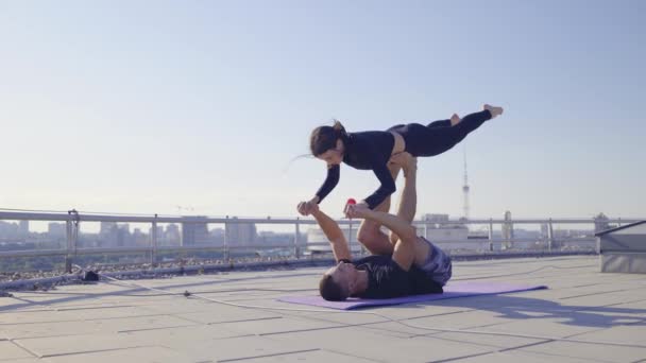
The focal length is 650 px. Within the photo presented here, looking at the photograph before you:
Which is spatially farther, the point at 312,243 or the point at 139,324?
the point at 312,243

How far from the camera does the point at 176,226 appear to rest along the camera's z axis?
438 inches

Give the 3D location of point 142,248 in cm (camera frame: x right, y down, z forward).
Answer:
(-279, 104, 999)

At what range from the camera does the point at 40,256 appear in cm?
825

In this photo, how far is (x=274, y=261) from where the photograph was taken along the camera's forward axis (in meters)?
11.7

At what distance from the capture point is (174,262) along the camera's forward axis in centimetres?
1135

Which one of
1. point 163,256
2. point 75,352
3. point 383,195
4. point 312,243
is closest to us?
point 75,352

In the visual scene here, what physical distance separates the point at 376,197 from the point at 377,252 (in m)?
0.95

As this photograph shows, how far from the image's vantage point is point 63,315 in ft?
15.7

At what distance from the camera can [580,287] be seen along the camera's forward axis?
6.69 metres

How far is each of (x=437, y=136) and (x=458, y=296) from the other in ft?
5.46

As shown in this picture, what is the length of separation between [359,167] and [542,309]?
1955mm

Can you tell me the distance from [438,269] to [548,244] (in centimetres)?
1267

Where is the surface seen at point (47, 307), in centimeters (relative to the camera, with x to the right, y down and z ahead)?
(-229, 104, 536)

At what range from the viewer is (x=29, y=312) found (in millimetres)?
4973

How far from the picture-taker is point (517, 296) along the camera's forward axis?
5.84 m

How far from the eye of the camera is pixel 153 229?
1026 cm

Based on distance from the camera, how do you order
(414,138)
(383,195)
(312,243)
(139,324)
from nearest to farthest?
(139,324)
(383,195)
(414,138)
(312,243)

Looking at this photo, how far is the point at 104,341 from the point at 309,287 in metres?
3.67

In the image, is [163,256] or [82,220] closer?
[82,220]

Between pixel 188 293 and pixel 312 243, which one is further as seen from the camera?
pixel 312 243

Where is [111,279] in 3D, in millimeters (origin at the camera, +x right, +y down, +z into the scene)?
(-2555, 1184, 7781)

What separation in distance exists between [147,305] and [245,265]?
5.56m
